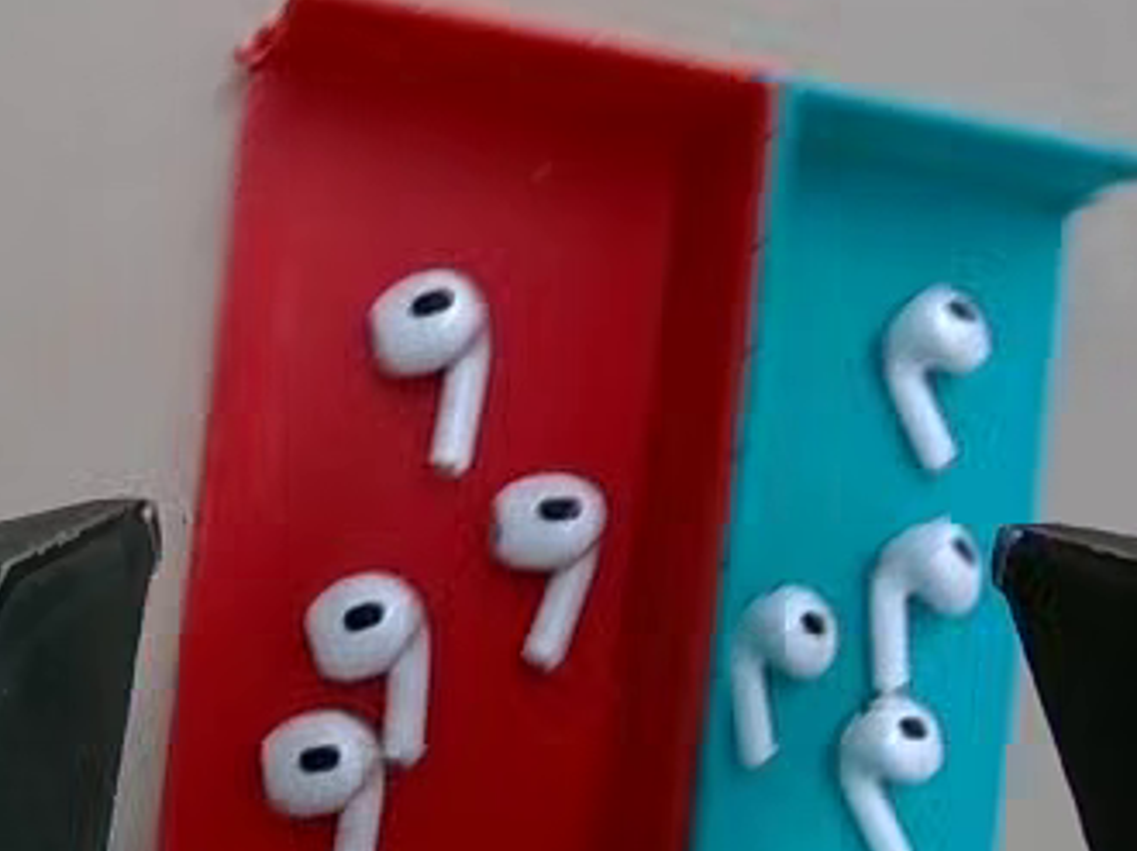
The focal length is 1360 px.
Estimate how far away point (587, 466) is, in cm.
22.3
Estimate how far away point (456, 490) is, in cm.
21.8
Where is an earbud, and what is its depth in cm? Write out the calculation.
Pixel: (552, 518)
Edge pixels: (534, 666), (553, 474)
Size in the image = √((553 − 534)² + (666 − 474)²) = 193 px
True size ≈ 3.1 cm
Depth = focal length × true size ÷ size in the image = 1360 × 3.1 ÷ 193 = 21.8 cm
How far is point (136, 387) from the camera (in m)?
0.210
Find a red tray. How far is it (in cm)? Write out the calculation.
Pixel: (584, 173)
Edge pixels: (201, 519), (715, 576)
Size in the image = √((715 − 201)² + (576 − 519)²) = 517 px
True size ≈ 7.9 cm
Depth = focal length × true size ÷ size in the image = 1360 × 7.9 ÷ 517 = 20.8 cm
